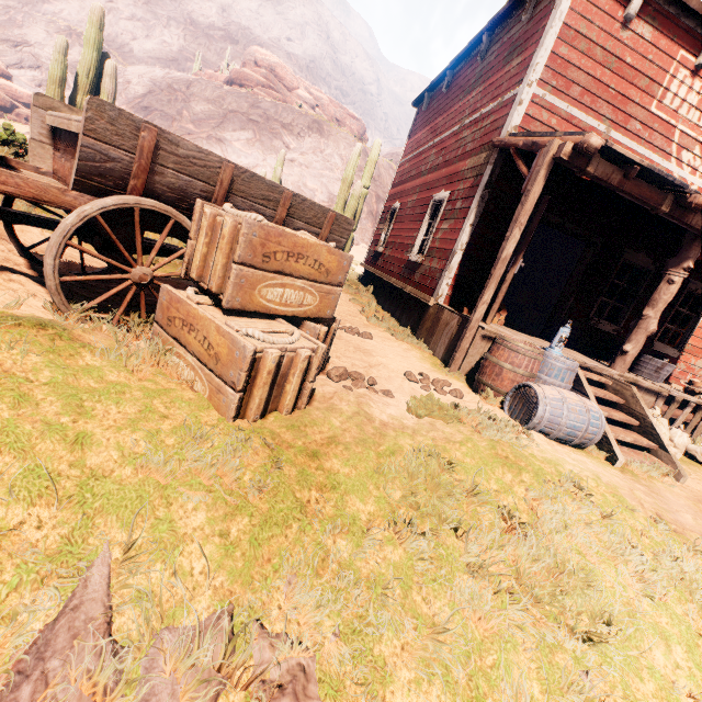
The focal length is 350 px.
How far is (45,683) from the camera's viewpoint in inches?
41.6

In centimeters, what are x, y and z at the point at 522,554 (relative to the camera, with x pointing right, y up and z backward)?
(101, -120, -207)

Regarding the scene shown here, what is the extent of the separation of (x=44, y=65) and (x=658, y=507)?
66991 mm

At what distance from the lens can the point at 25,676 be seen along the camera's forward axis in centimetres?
105

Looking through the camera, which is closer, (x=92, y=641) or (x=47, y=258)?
(x=92, y=641)

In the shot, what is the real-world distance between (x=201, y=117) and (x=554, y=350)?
40253 millimetres

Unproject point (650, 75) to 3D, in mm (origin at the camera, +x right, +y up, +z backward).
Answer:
(5492, 5050, -6426)

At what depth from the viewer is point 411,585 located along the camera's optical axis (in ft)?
5.76

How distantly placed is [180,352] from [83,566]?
138 centimetres

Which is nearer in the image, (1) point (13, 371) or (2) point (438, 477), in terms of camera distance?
(1) point (13, 371)

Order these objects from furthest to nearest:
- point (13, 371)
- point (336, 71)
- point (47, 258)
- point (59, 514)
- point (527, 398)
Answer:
point (336, 71), point (527, 398), point (47, 258), point (13, 371), point (59, 514)

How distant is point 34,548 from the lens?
121 cm

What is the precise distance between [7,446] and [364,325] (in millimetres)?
5961

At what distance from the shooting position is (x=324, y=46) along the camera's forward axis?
241 feet

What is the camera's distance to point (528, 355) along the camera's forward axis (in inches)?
180

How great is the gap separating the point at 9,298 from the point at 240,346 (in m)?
1.78

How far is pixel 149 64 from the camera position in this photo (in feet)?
186

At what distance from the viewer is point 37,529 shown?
126 cm

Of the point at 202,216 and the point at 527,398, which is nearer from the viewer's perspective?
the point at 202,216

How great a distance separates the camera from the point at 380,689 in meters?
1.40

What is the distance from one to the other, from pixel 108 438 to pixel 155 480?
0.29 m

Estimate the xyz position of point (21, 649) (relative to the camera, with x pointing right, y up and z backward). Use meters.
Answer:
(-1.01, -0.91, -1.07)

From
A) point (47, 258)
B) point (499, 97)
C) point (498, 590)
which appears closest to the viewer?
point (498, 590)
